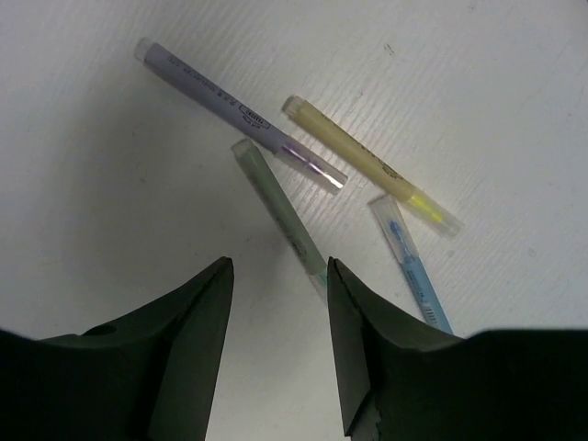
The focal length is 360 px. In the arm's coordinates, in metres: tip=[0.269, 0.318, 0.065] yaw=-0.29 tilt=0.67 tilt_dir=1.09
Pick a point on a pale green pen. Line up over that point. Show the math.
Pale green pen: pixel (254, 165)
Going straight down, the gripper lands at: (268, 234)
Gap right in the image ≈ -0.008 m
Gap up in the image ≈ 0.038 m
Image right, in the arm's axes = (cos(yaw), sin(yaw)) = (cos(-0.29), sin(-0.29)) = (0.958, -0.286)
Image up, in the arm's axes = (-sin(yaw), cos(yaw)) = (0.286, 0.958)
Move = gap right * image right + gap up * image up = -0.008 * (0.958, -0.286) + 0.038 * (0.286, 0.958) = (0.003, 0.039) m
Target = tip + move = (0.269, 0.318) + (0.003, 0.039) = (0.272, 0.357) m
Length of the move = sqrt(0.003^2 + 0.039^2) = 0.039 m
Already lined up (within 0.02 m)? 0.039 >= 0.02, so no
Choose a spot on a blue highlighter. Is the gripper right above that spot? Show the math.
Blue highlighter: pixel (384, 207)
Going straight down, the gripper lands at: (268, 234)
Gap right in the image ≈ 0.064 m
Gap up in the image ≈ 0.015 m
Image right, in the arm's axes = (cos(yaw), sin(yaw)) = (cos(-0.29), sin(-0.29)) = (0.958, -0.286)
Image up, in the arm's axes = (-sin(yaw), cos(yaw)) = (0.286, 0.958)
Move = gap right * image right + gap up * image up = 0.064 * (0.958, -0.286) + 0.015 * (0.286, 0.958) = (0.066, -0.004) m
Target = tip + move = (0.269, 0.318) + (0.066, -0.004) = (0.335, 0.314) m
Length of the move = sqrt(0.066^2 + (-0.004)^2) = 0.066 m
Lined up (within 0.02 m)? 0.066 >= 0.02, so no
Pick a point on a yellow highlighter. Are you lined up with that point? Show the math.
Yellow highlighter: pixel (299, 109)
Going straight down, the gripper lands at: (268, 234)
Gap right in the image ≈ 0.015 m
Gap up in the image ≈ 0.066 m
Image right, in the arm's axes = (cos(yaw), sin(yaw)) = (cos(-0.29), sin(-0.29)) = (0.958, -0.286)
Image up, in the arm's axes = (-sin(yaw), cos(yaw)) = (0.286, 0.958)
Move = gap right * image right + gap up * image up = 0.015 * (0.958, -0.286) + 0.066 * (0.286, 0.958) = (0.033, 0.059) m
Target = tip + move = (0.269, 0.318) + (0.033, 0.059) = (0.302, 0.377) m
Length of the move = sqrt(0.033^2 + 0.059^2) = 0.068 m
Lined up (within 0.02 m)? 0.068 >= 0.02, so no
